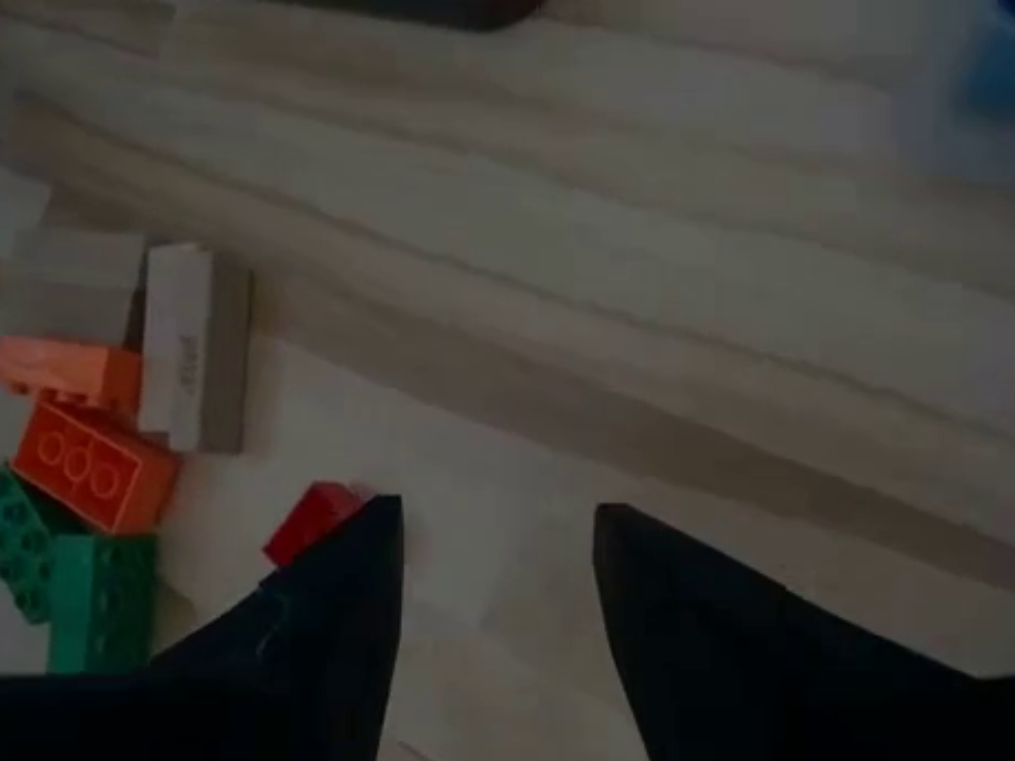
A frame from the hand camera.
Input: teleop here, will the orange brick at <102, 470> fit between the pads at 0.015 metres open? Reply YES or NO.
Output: NO
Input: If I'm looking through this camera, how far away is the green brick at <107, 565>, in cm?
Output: 26.9 centimetres
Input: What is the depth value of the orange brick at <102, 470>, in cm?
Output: 28.1 centimetres
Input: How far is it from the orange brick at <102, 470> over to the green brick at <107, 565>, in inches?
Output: 1.5 inches
